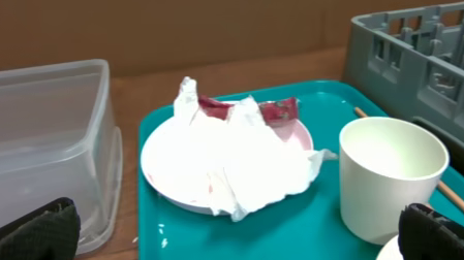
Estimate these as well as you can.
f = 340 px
With respect to the TCP, which is closer, the dish rack at (450, 88) or the round white plate at (176, 177)?
The round white plate
